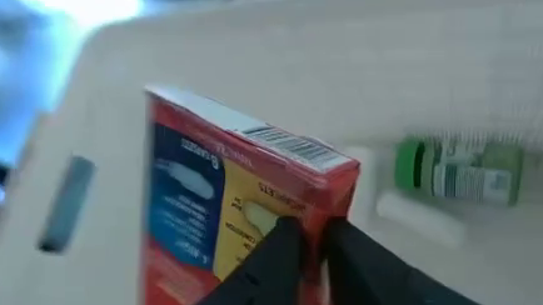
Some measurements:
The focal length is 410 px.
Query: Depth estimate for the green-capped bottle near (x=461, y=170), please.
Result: approximately 0.318 metres
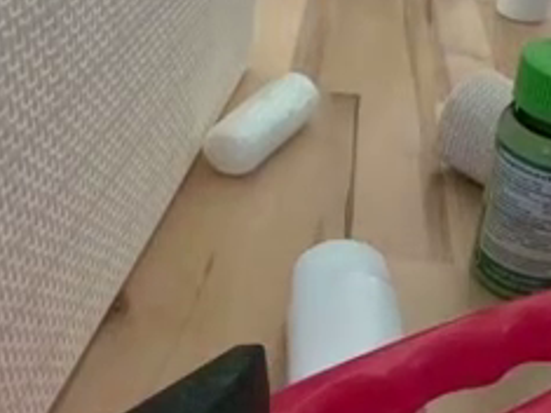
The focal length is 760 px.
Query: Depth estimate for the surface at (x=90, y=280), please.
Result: approximately 0.306 metres
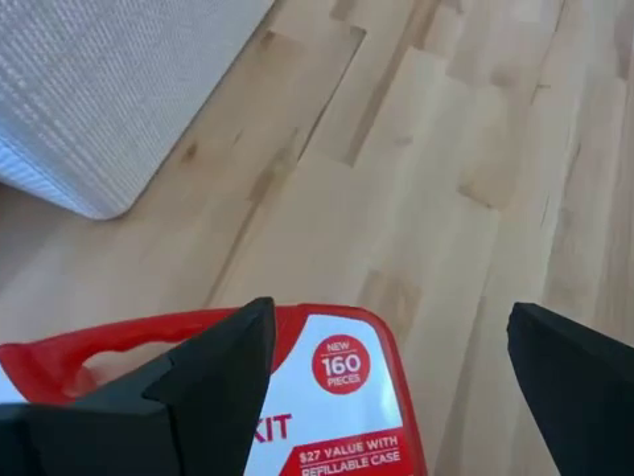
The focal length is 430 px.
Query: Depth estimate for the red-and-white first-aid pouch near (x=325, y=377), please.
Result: approximately 0.226 metres
